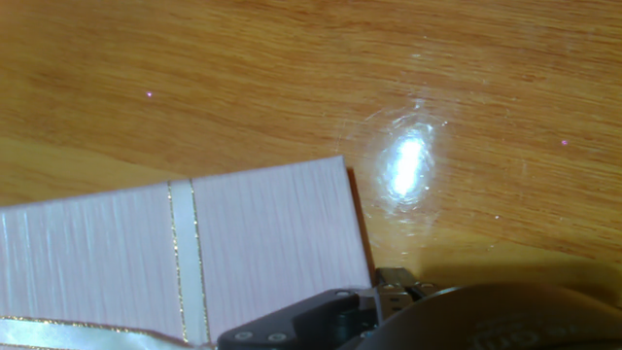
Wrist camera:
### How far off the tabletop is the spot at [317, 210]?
49 mm

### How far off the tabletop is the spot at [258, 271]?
56 mm

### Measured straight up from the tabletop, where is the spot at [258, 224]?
55 mm

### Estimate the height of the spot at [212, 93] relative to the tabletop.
0 mm

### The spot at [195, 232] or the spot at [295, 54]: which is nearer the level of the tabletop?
The spot at [295, 54]

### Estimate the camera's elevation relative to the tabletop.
243 mm

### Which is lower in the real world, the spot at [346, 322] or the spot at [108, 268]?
The spot at [108, 268]

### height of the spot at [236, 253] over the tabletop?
57 mm

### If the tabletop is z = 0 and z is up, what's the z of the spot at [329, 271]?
50 mm

